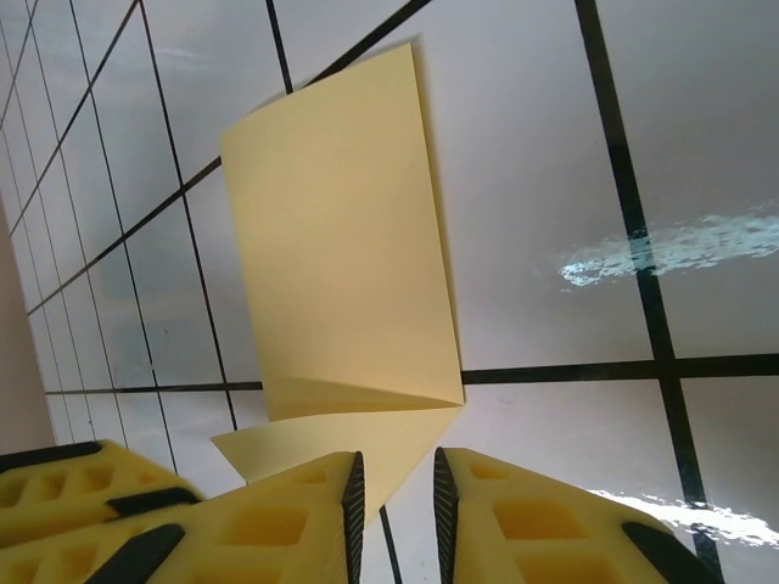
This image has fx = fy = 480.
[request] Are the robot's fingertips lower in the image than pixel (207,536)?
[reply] No.
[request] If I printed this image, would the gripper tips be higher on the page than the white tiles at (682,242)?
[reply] No.
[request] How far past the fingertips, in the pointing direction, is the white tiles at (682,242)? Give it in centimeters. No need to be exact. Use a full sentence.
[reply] Measured along the approach axis, the fingertips are short of the white tiles at (682,242) by 2 centimeters.
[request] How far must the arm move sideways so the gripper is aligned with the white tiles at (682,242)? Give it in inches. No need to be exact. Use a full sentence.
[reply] The left-right offset of the white tiles at (682,242) with respect to the end effector is 2 inches right.
